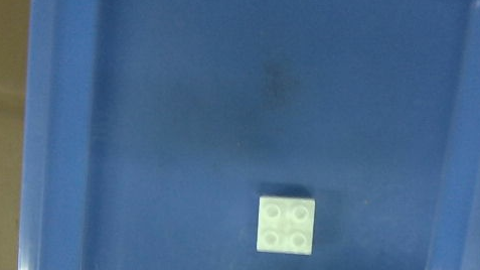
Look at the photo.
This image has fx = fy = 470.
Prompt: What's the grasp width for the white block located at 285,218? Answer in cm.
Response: about 3 cm

